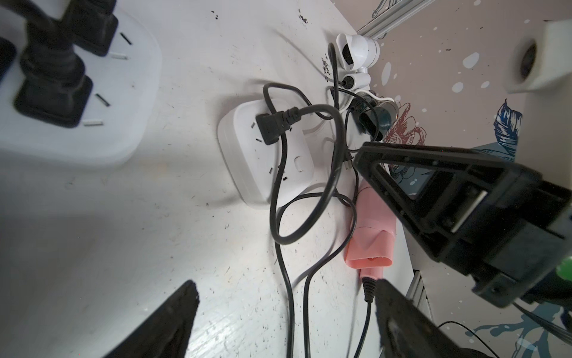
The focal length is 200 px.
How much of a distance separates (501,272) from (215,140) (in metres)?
0.209

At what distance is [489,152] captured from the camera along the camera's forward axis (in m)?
0.483

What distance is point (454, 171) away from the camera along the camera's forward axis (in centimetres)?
12.1

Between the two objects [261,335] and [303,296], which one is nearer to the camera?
[261,335]

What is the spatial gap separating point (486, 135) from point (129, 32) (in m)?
0.687

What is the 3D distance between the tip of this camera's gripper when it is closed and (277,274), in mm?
120

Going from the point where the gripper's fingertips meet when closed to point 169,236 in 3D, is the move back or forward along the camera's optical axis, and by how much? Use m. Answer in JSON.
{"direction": "forward", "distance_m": 0.046}

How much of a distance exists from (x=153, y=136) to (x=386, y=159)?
17.0 cm

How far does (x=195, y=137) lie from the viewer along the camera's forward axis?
0.173m

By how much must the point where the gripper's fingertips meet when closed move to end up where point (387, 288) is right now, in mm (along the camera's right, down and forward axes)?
(43, -6, -10)

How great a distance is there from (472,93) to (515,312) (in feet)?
1.651

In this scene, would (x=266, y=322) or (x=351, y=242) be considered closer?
(x=266, y=322)

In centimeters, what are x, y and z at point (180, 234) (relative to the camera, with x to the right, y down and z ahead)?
(-7.6, 4.1, 14.7)

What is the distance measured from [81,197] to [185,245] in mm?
66

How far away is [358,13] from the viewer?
60.9 centimetres

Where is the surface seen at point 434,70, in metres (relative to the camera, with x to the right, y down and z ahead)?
(0.417, -0.272, 0.557)

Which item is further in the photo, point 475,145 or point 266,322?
point 475,145

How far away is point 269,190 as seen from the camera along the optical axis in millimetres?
185

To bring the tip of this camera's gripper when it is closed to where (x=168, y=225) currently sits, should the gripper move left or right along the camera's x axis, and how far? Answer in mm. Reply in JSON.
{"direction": "left", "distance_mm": 83}

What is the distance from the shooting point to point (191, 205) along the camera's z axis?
15.8 centimetres

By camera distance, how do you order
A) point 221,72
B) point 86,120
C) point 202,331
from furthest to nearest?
1. point 221,72
2. point 202,331
3. point 86,120

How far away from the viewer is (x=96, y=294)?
11.0 cm

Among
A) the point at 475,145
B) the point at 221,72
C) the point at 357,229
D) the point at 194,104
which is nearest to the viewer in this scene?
the point at 194,104

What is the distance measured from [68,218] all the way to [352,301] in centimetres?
32.8

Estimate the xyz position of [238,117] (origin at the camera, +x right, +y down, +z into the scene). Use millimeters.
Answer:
(-40, -46, 173)

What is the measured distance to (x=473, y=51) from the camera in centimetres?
50.0

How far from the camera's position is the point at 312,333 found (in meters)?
0.226
